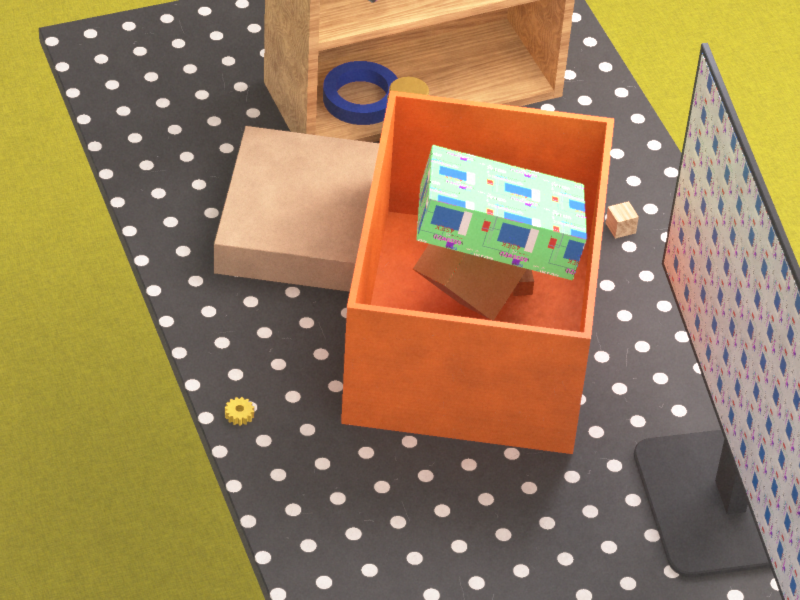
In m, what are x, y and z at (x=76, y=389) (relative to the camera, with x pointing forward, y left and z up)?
(4.284, 0.552, -0.153)

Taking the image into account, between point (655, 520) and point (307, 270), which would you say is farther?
point (307, 270)

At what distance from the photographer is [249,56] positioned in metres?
3.707

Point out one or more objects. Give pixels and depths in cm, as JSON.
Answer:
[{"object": "cube", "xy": [622, 219], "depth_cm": 346.6}, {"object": "gear", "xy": [241, 407], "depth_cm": 323.1}]

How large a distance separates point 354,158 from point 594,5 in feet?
5.483

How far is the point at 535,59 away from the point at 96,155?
0.666 m

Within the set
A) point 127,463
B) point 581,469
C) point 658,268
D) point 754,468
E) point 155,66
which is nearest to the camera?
point 754,468

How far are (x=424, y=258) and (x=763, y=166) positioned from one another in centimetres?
158.5

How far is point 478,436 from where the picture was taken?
3.214m

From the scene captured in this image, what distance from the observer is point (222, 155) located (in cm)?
356.0

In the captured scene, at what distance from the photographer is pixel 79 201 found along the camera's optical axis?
4.593 m

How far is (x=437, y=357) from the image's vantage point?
311.5 centimetres

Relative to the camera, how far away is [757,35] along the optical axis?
5.006 m

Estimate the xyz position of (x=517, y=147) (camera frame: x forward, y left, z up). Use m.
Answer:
(3.375, -0.158, 0.205)

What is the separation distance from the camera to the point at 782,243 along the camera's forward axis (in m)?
2.787

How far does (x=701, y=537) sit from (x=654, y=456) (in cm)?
13.8

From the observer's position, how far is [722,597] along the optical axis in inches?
120.88

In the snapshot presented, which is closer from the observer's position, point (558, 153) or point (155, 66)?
point (558, 153)
